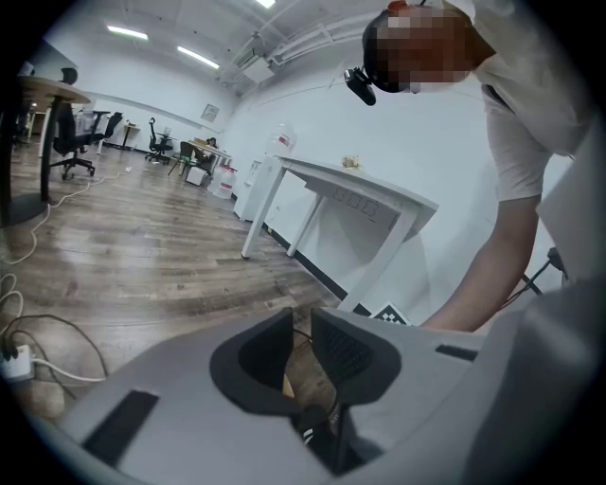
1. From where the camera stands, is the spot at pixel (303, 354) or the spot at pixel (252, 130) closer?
The nearer to the camera, of the spot at pixel (303, 354) and the spot at pixel (252, 130), is the spot at pixel (303, 354).
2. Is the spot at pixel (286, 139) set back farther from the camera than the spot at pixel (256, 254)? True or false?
True.
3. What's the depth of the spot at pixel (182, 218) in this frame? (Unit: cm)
The image puts the spot at pixel (182, 218) at a depth of 103.1 centimeters.
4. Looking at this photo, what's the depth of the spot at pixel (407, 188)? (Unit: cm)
The distance from the camera to the spot at pixel (407, 188) is 85.4 centimeters.
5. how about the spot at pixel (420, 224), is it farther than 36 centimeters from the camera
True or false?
True.
